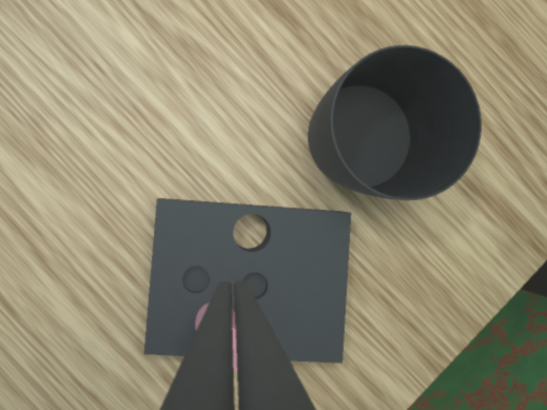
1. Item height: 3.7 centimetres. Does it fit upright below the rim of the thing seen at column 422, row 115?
yes
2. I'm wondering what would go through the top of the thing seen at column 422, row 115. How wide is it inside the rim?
9.2 centimetres
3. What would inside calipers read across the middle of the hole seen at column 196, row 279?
1.9 centimetres
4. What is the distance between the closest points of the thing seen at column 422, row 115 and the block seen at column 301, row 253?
1.6 centimetres
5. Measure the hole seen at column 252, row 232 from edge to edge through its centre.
2.7 centimetres
